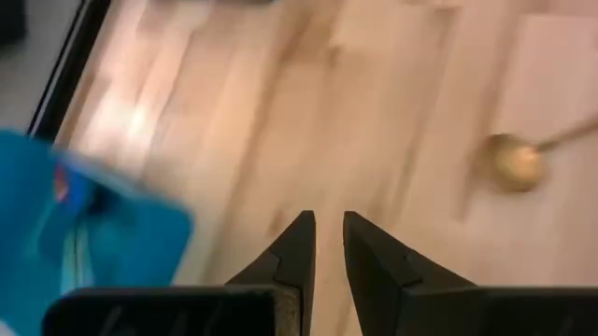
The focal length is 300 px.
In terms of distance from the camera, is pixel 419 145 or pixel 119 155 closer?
pixel 419 145

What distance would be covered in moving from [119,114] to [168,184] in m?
0.102

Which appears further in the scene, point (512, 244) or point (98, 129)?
point (98, 129)

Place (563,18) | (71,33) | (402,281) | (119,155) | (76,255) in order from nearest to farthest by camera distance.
(402,281) < (563,18) < (76,255) < (119,155) < (71,33)

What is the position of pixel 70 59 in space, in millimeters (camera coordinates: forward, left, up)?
(324, 250, 121)

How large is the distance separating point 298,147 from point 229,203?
7.4cm

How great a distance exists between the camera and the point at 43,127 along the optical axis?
0.316 m

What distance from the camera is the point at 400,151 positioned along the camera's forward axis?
0.716 ft

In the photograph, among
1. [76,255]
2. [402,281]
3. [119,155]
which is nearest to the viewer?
[402,281]

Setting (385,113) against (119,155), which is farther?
(119,155)

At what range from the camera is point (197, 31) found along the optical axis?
0.970 ft

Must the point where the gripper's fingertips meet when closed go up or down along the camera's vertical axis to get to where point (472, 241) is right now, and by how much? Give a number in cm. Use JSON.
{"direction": "down", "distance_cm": 2.7}

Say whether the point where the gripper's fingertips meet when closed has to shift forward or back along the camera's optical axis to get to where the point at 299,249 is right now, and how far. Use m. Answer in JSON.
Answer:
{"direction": "back", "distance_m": 0.035}

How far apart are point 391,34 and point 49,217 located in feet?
1.212

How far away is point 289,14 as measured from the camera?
0.880 ft

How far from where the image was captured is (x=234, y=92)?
0.884 feet

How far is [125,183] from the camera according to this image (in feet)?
0.945

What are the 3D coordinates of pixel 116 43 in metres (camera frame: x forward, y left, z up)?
(0.326, 0.202, 0.139)

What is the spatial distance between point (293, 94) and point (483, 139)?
145 mm

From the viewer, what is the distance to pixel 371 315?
0.251 ft

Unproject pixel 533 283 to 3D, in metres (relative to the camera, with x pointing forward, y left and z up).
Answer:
(0.181, -0.140, -0.068)

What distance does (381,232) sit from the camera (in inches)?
3.40

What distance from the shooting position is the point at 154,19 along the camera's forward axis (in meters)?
0.316

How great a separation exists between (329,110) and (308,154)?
3.9 cm

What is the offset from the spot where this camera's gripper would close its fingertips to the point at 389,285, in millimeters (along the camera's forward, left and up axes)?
(-45, -9, -6)

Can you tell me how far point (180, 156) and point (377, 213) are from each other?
0.587 feet

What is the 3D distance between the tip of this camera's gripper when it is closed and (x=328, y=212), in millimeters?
117
